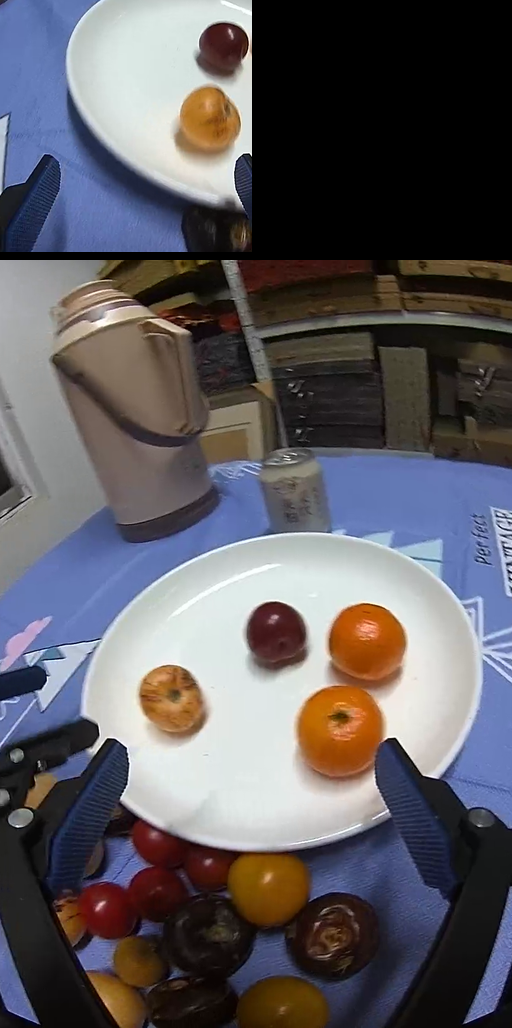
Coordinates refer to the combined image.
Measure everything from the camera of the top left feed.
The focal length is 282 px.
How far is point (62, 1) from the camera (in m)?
0.323
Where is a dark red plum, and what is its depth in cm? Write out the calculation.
Pixel: (223, 45)
Edge pixels: (198, 47), (246, 51)
Size in the image = sqrt((246 - 198)^2 + (51 - 47)^2) = 48 px
True size ≈ 3.9 cm
Depth = focal length * true size / size in the image = 282 * 3.9 / 48 = 22.9 cm
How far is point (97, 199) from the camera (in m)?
0.160
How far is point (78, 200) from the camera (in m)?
0.159
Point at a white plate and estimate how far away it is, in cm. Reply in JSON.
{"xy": [129, 66], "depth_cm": 23.0}
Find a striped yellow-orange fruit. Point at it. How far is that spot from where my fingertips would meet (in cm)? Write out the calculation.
Where the fingertips would meet: at (147, 157), depth ≈ 13.1 cm
Striped yellow-orange fruit: at (210, 119), depth ≈ 15.7 cm
Forward = object depth - fingertip depth = 15.7 - 13.1 = 2.6 cm
Right of the fingertips ≈ 3.5 cm
Down from the fingertips ≈ -1.5 cm
Total distance = sqrt(forward^2 + right^2 + down^2) = sqrt(2.6^2 + 3.5^2 + (-1.5)^2) = 4.6 cm
